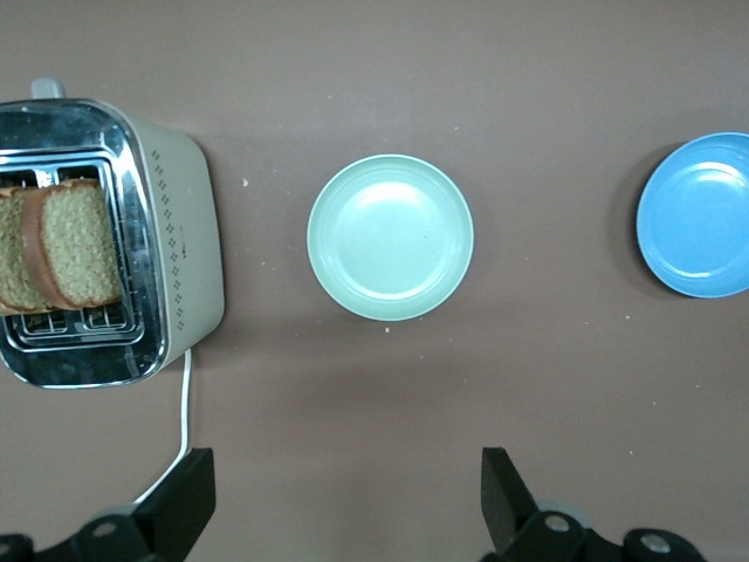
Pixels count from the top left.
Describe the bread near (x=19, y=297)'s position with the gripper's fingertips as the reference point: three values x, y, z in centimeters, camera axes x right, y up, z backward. (-28.8, 5.2, -20.9)
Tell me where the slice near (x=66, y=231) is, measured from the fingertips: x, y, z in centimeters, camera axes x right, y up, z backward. (-24.0, 10.6, -19.6)
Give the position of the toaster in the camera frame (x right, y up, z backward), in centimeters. (-19.9, 10.2, -39.2)
